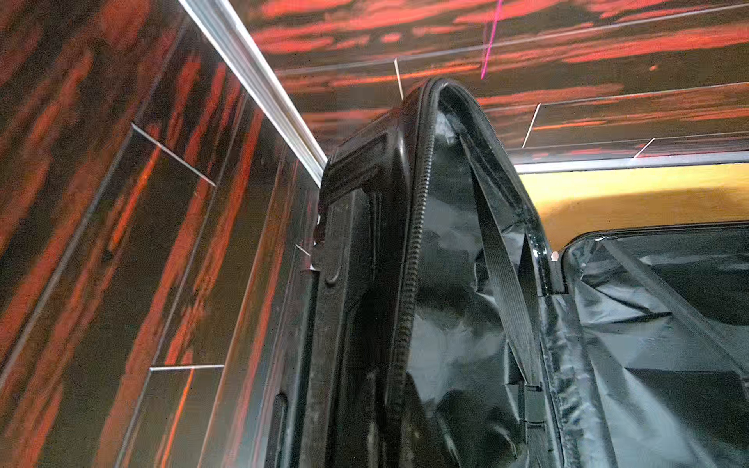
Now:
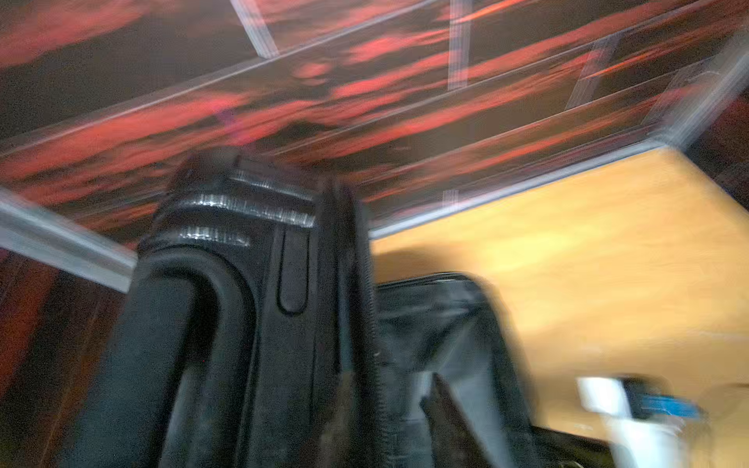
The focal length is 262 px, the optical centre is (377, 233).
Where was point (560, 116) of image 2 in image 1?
out of view
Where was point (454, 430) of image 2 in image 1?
on the gripper
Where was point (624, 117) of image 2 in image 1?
out of view
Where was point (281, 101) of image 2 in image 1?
out of view
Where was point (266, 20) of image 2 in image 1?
out of view
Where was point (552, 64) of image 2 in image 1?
out of view
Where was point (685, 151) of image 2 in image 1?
out of view
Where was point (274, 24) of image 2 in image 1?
out of view
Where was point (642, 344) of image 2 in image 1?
out of view
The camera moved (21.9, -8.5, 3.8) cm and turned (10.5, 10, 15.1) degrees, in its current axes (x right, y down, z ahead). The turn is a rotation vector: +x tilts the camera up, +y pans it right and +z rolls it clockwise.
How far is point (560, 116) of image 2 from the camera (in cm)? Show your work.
Match in image 1: out of view, so can't triangulate
Depth by eye ≈ 47.2 cm
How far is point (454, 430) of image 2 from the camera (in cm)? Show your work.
Match in image 1: it moves with the camera, so can't triangulate
Depth by eye ≈ 6.6 cm
